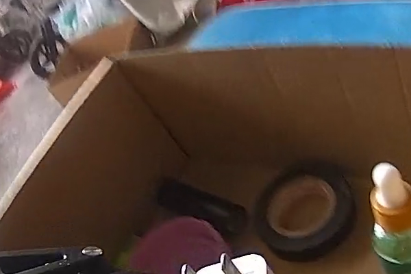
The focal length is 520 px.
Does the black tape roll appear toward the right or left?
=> Right
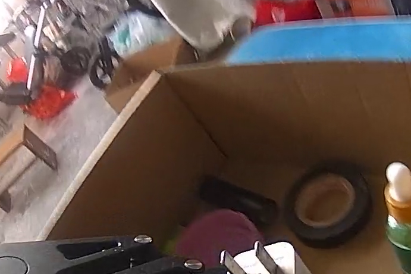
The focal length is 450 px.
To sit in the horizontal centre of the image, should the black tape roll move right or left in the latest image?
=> Left
